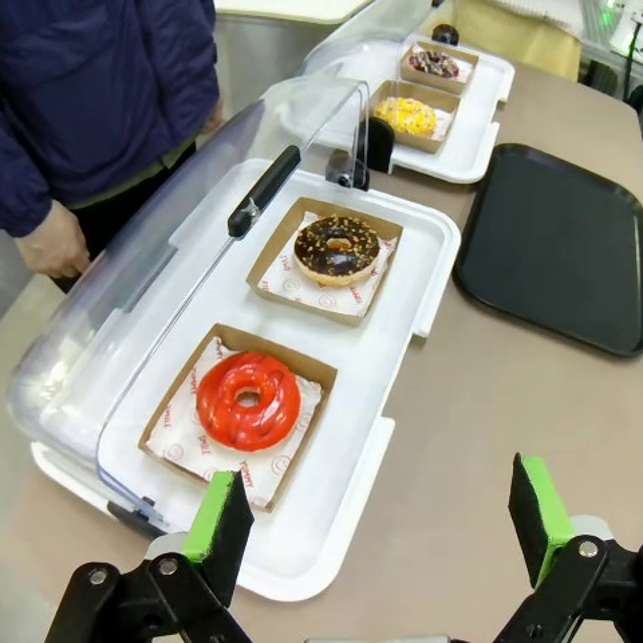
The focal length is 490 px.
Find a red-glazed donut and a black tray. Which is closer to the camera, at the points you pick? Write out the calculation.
Red-glazed donut: pixel (241, 427), depth ≈ 39.5 cm
Black tray: pixel (553, 247), depth ≈ 59.1 cm
Depths: 39.5 < 59.1
Closer to the camera: red-glazed donut
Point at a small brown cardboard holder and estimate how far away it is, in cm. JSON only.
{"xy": [236, 340], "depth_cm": 45.5}
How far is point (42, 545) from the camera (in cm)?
35.5
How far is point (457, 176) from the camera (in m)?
0.619
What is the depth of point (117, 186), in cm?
62.9
